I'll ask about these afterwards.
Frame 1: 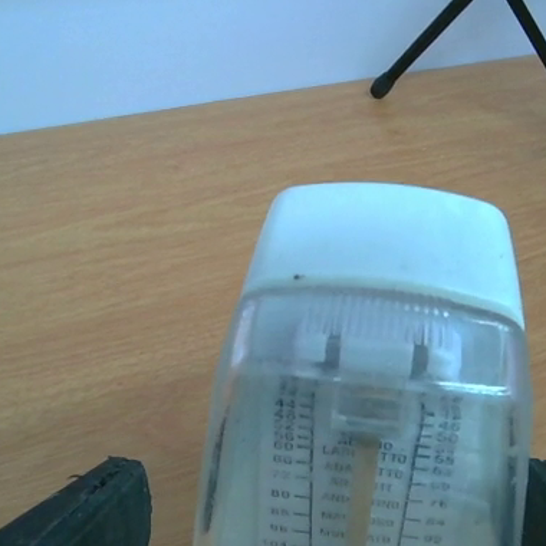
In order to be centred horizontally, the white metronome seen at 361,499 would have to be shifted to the left.
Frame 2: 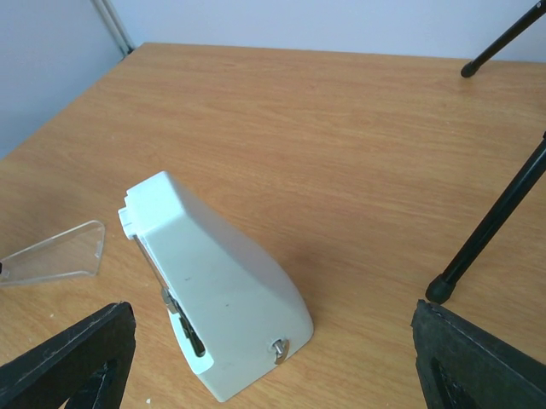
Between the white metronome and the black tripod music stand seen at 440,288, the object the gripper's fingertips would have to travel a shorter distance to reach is the white metronome.
